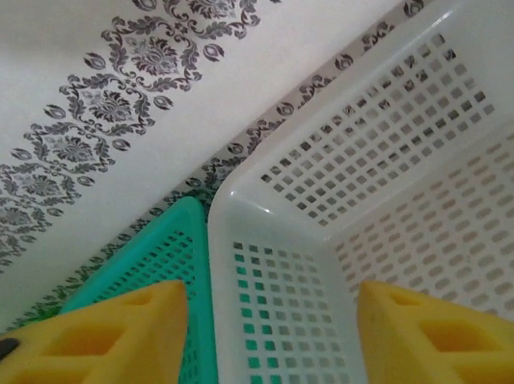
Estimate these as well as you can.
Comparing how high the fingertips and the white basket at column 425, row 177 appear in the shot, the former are lower.
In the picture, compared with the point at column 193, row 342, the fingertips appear higher.
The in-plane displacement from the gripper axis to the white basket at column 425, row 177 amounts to 12.2 cm right and 7.1 cm down.
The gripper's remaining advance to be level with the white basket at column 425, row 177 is 19.1 cm.
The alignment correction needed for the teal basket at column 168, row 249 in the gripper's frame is 10.0 cm left and 17.2 cm down.
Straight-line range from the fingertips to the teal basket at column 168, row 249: 30.2 cm.
